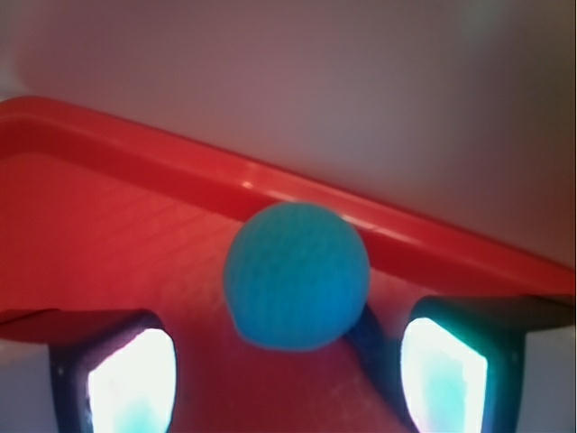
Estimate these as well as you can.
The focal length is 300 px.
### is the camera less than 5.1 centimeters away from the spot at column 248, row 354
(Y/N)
N

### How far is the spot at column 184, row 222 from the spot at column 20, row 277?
About 7.1 centimeters, straight-line.

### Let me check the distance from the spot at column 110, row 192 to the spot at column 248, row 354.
~8.6 centimeters

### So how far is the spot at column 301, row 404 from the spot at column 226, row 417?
roughly 2.7 centimeters

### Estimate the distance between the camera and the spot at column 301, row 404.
It's roughly 10.2 centimeters from the lens.

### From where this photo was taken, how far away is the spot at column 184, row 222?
The camera is 12.0 centimeters from the spot at column 184, row 222.

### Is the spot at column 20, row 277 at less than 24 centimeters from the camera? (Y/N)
Y

